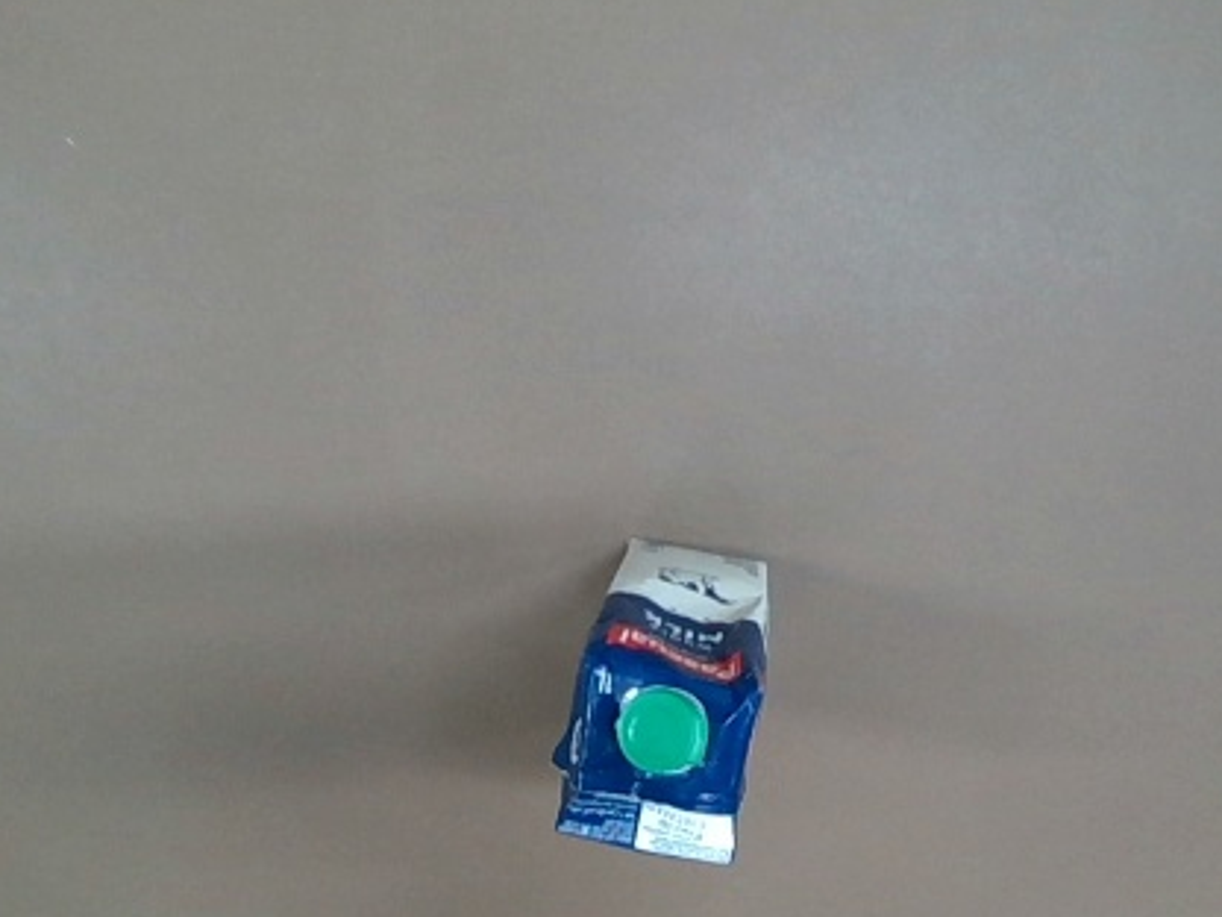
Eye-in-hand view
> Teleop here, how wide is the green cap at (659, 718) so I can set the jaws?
Around 3.3 cm.
